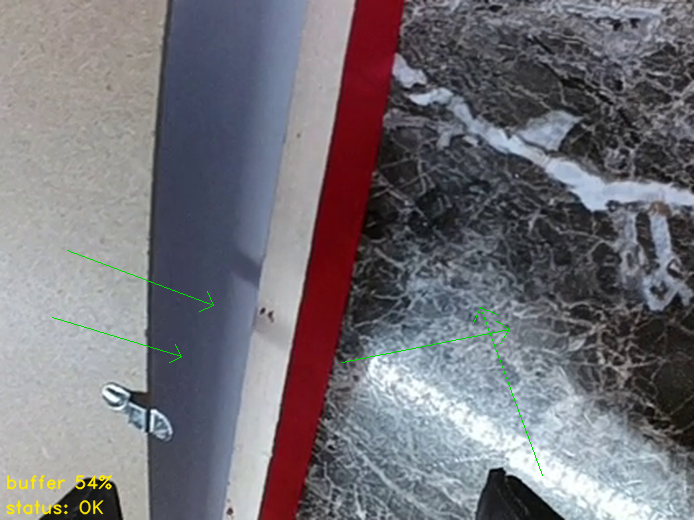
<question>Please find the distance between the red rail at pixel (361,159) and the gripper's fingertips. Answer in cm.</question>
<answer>Looks like 8.8 cm.</answer>
